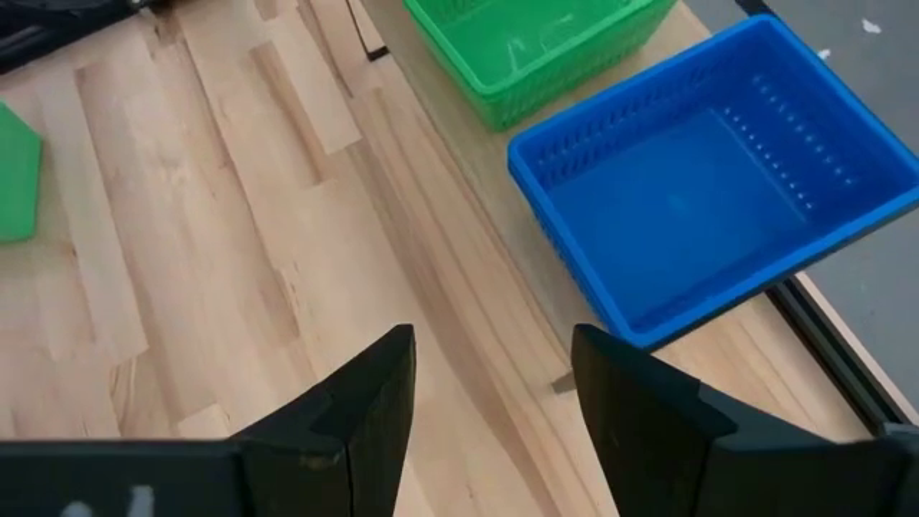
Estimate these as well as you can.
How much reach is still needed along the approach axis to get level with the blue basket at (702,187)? 172 mm
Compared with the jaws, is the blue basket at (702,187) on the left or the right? right
